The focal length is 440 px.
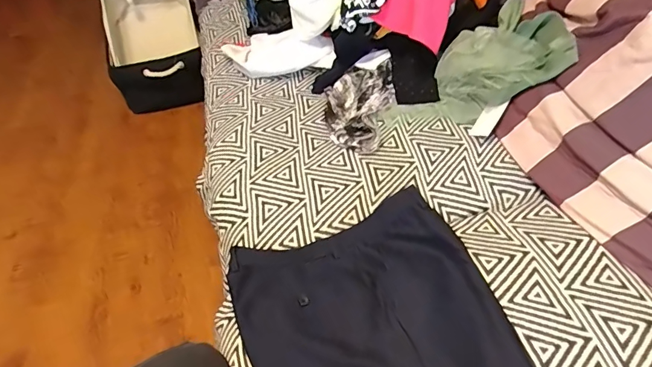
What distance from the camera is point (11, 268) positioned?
1135 millimetres

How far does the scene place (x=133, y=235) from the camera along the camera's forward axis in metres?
1.241

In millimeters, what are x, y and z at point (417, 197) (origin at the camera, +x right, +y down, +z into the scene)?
(145, 22, 690)

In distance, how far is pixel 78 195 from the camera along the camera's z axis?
131.7 cm

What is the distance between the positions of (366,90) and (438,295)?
52.8 cm

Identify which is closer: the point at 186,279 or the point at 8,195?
the point at 186,279

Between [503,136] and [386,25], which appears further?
[386,25]

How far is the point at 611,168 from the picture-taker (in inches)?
27.44

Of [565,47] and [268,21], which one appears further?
[268,21]

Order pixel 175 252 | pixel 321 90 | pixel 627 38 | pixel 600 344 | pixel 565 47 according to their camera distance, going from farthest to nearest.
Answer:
pixel 175 252 > pixel 321 90 > pixel 565 47 > pixel 627 38 > pixel 600 344

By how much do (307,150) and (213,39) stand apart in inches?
21.11

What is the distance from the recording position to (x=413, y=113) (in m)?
0.947

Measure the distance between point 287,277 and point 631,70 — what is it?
642 millimetres

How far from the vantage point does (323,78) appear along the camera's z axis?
3.529ft

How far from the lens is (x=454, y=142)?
2.900 feet

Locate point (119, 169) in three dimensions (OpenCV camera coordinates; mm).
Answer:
(-669, -46, 1410)

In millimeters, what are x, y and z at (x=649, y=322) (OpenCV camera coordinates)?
(442, 189, 595)

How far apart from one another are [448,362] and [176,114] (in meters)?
1.334

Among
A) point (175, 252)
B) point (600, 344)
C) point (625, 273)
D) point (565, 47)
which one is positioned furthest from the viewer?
point (175, 252)

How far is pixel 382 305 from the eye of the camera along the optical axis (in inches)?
24.33

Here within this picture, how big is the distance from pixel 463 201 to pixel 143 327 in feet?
2.651

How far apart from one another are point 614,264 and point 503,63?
1.385ft

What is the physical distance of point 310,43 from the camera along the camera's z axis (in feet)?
3.541
